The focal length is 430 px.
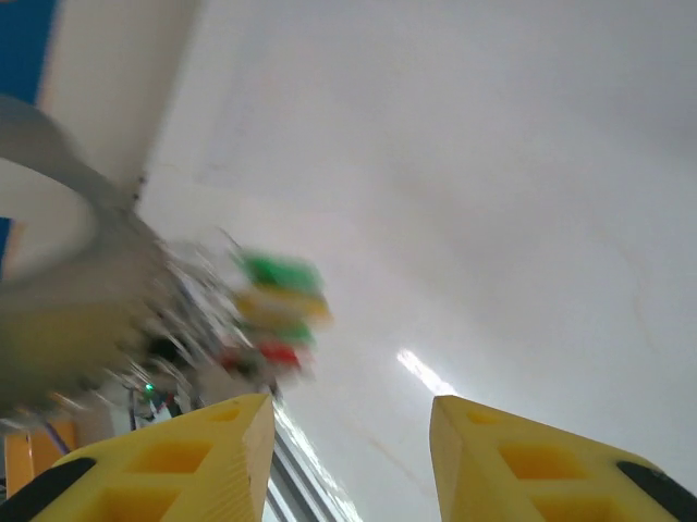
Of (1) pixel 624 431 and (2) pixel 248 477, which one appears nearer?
(2) pixel 248 477

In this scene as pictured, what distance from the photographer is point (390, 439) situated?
0.29m

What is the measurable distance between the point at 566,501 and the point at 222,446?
5.1 cm

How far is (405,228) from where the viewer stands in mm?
296

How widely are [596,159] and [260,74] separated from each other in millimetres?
340

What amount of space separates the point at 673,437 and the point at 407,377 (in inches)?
5.57

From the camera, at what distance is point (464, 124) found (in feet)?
0.89

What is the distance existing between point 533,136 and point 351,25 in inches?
7.72

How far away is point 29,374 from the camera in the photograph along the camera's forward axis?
153 millimetres

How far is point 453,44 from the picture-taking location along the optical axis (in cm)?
28.2

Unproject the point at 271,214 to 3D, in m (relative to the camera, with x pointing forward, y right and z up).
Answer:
(0.402, -0.070, 0.043)

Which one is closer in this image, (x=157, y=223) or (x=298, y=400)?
(x=298, y=400)

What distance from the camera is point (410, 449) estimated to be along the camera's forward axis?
27.6 centimetres

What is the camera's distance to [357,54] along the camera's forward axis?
0.34 metres

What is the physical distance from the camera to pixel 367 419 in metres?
0.30

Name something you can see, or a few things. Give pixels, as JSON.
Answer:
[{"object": "keyring", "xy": [277, 305]}]

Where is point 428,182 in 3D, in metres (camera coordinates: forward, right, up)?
(0.286, 0.055, 0.053)

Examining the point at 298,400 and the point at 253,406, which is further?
the point at 298,400
